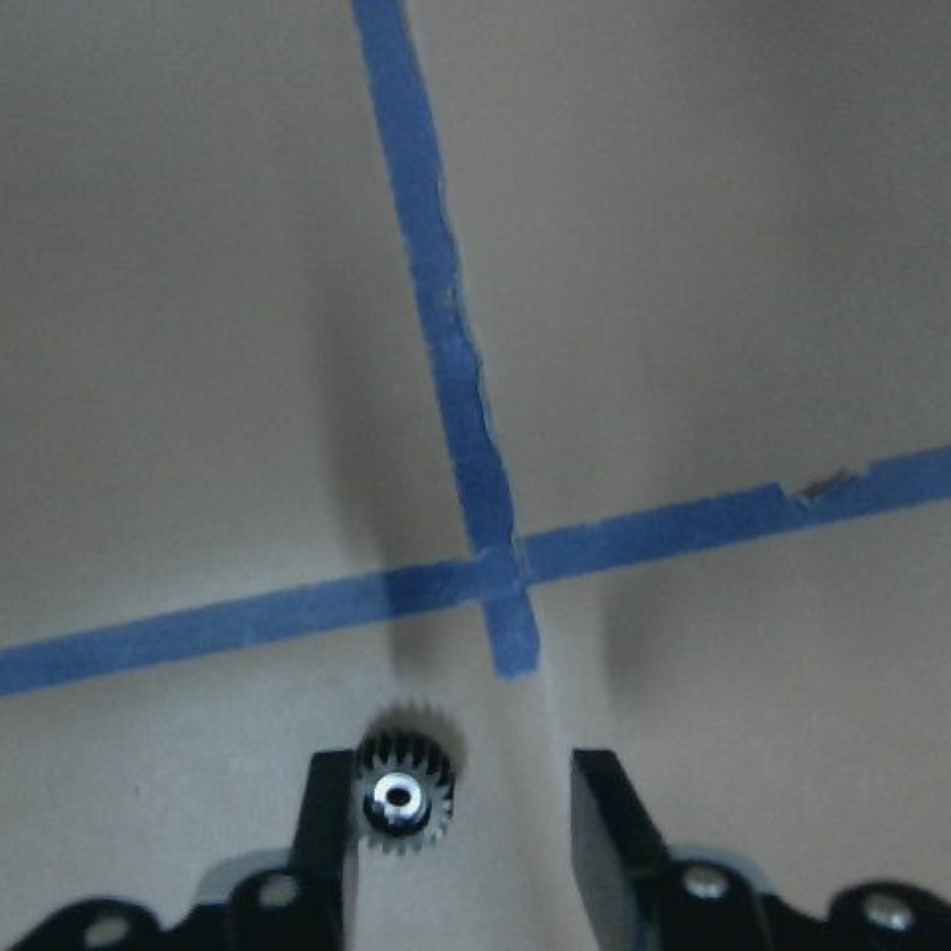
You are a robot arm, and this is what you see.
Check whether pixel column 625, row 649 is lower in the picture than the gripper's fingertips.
No.
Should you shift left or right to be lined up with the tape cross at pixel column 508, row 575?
Should be right.
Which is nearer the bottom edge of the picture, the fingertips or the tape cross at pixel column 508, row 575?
The fingertips are nearer the bottom of the picture than the tape cross at pixel column 508, row 575.
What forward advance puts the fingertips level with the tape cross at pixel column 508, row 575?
Close to 24mm.
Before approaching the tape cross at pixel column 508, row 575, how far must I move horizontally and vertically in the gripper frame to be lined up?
You'd move 10mm to the right and 36mm up.
